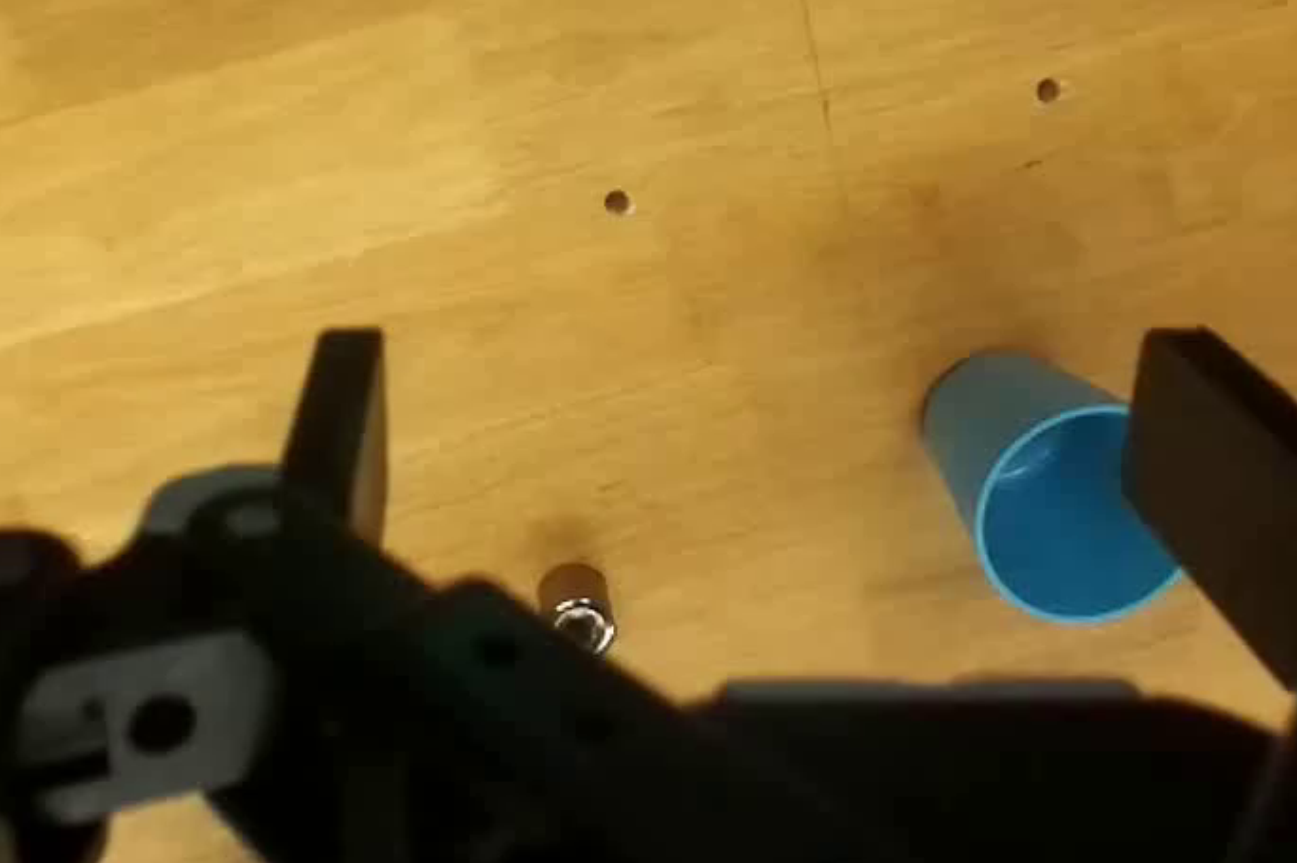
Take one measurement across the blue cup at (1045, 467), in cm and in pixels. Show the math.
Physical size ~ 10.0 cm
Edges: (991, 351), (1116, 619)
Size in pixels = sqrt((1116 - 991)**2 + (619 - 351)**2) = 296 px
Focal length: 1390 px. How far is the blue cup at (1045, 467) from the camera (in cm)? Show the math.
Depth = focal length * physical size / size in pixels = 1390 * 10.0 / 296 = 47.0 cm
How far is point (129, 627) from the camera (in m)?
0.11
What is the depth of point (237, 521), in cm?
11.2
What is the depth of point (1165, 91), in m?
0.50
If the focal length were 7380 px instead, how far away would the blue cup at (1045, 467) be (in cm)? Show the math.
Depth = focal length * physical size / size in pixels = 7380 * 10.0 / 296 = 249.3 cm
